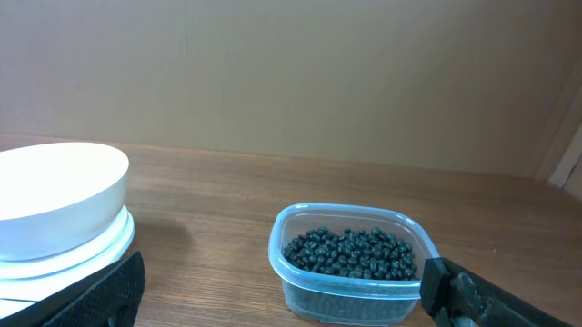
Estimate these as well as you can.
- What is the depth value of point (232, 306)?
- ~298 millimetres
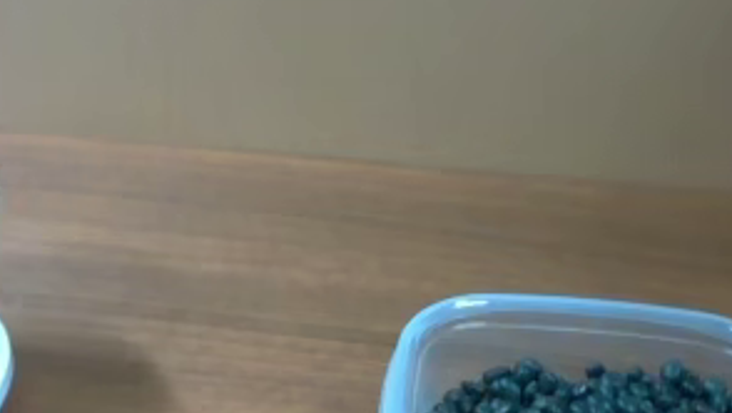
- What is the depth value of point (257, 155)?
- ~648 millimetres
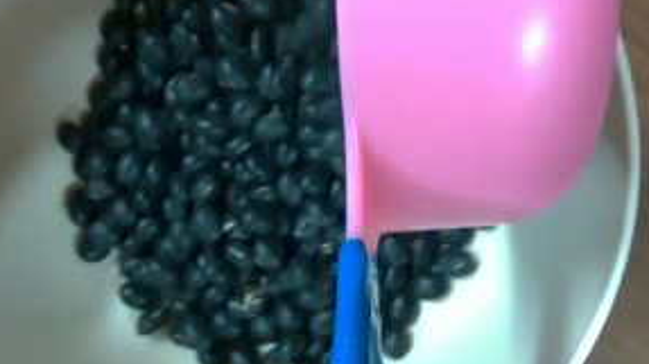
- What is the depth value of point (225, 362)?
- ~217 millimetres
